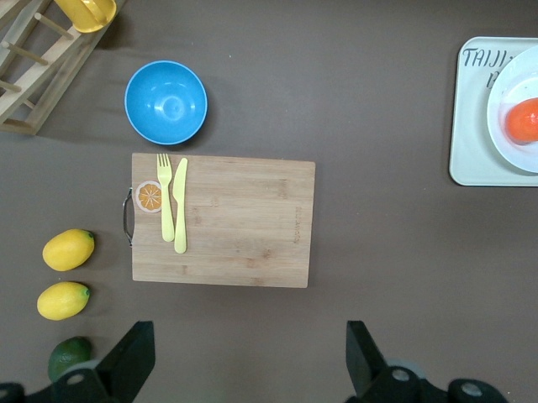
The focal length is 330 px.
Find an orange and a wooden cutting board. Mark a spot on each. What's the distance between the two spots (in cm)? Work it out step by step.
Orange: pixel (148, 192), depth ≈ 58.5 cm
Wooden cutting board: pixel (249, 206), depth ≈ 59.6 cm
Offset in the image plane ≈ 18.3 cm
Depth offset = 59.6 − 58.5 = 1.1 cm
Distance = √(offset in the image plane² + depth offset²) = √(18.3² + 1.1²) = 18.3 cm
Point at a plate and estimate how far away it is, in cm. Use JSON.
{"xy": [516, 83], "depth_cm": 58.8}
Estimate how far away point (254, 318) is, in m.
0.631
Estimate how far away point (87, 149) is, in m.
0.587
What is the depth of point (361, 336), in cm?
13.1
